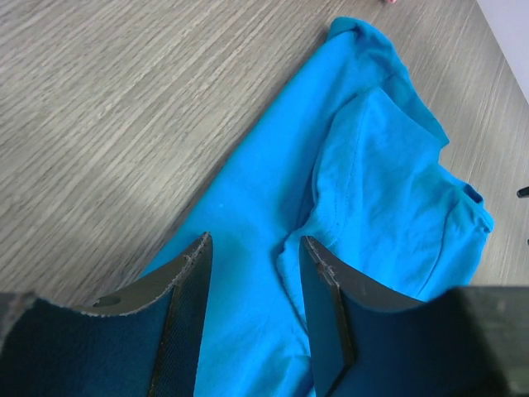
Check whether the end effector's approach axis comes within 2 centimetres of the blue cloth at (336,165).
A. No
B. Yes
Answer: A
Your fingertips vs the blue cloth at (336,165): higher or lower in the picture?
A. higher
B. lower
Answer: B
